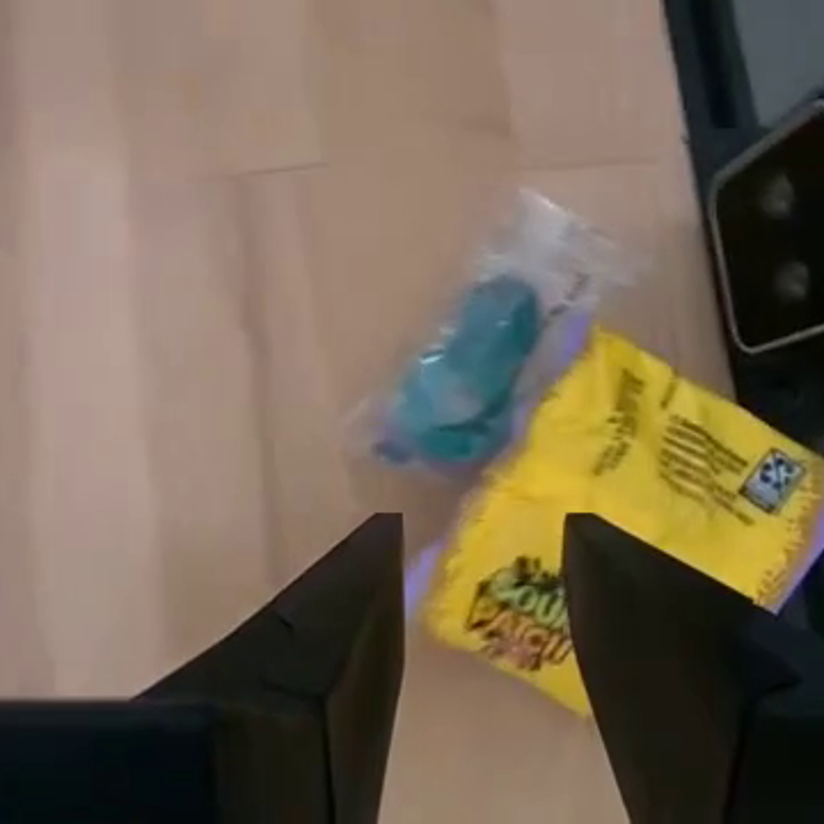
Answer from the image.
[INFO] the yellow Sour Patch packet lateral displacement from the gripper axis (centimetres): right 3
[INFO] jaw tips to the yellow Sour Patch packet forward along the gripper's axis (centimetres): 4
